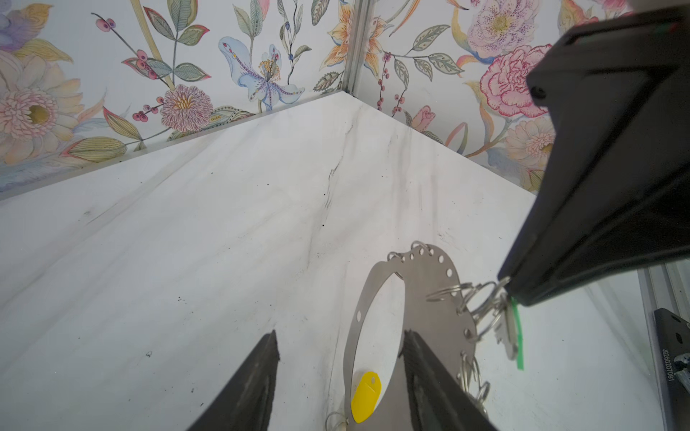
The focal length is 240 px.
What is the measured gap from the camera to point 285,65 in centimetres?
55.7

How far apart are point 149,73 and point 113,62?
44 millimetres

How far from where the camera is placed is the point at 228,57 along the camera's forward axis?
1.483 ft

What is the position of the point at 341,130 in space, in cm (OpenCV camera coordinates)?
(-0.1, -16.6, 54.6)

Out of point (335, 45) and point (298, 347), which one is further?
point (335, 45)

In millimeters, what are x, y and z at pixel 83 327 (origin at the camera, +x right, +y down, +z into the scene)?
(-239, 102, 224)

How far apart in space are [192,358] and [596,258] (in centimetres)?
29.0

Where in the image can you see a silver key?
(509, 332)

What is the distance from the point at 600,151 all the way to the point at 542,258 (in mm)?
38

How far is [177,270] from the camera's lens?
0.274m

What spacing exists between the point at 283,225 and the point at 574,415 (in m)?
0.376

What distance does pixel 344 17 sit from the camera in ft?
2.017

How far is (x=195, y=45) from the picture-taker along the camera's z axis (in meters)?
0.403

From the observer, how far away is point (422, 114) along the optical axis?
665 mm

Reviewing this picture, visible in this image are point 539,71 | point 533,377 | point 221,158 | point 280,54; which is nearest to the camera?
point 539,71

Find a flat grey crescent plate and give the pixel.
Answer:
(429, 291)

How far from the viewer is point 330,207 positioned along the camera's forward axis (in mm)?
380

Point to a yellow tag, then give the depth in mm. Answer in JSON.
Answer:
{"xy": [366, 395], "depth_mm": 220}

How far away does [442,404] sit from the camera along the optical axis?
62 millimetres

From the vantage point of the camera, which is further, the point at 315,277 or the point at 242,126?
the point at 242,126
